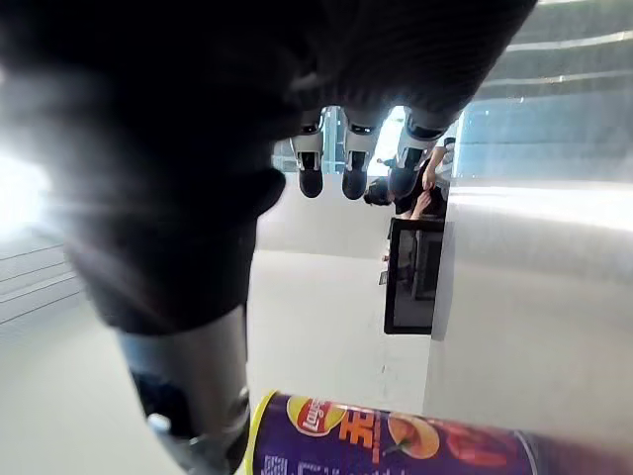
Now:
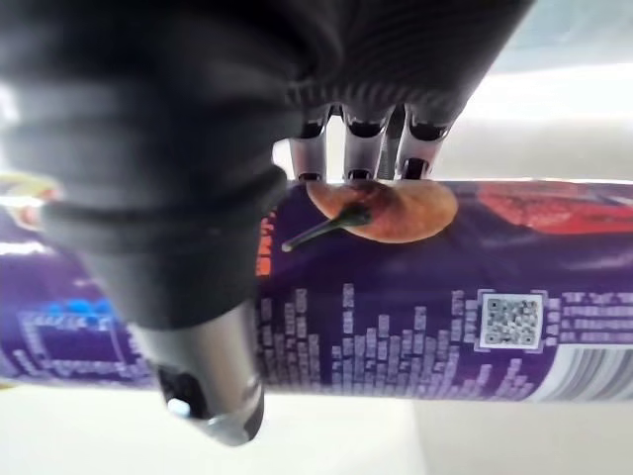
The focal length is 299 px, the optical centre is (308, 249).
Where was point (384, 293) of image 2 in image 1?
out of view
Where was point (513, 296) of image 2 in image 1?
out of view
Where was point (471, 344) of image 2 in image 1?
out of view
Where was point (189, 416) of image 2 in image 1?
on the gripper
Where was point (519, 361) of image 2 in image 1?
out of view
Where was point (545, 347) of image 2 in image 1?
out of view
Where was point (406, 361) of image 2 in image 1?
out of view
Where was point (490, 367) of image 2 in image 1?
out of view
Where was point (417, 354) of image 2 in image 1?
out of view
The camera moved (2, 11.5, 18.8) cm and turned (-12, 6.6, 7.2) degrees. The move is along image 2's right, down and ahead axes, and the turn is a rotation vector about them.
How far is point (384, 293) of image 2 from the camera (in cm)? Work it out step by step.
Same point in image 1: out of view, so can't triangulate
Estimated depth ≈ 8.1 cm
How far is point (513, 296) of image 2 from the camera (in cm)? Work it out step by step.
Same point in image 1: out of view, so can't triangulate
Estimated depth ≈ 8.0 cm
